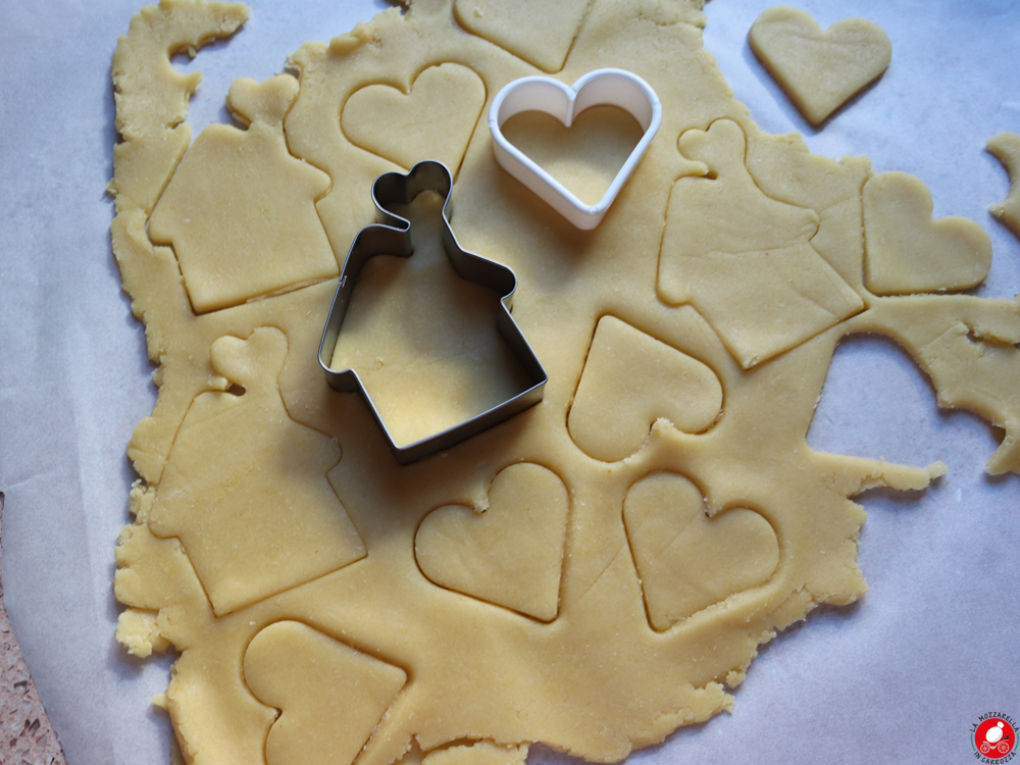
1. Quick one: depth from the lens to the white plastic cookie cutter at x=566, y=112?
Its depth is about 26.8 centimetres.
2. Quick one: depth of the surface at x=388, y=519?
Its depth is about 24.3 centimetres.
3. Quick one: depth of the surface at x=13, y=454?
Its depth is about 25.9 centimetres.
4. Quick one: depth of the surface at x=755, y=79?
Its depth is about 28.0 centimetres.
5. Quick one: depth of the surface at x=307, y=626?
Its depth is about 23.9 centimetres.
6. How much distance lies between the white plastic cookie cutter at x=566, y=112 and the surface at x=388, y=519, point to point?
11.8 centimetres or so.
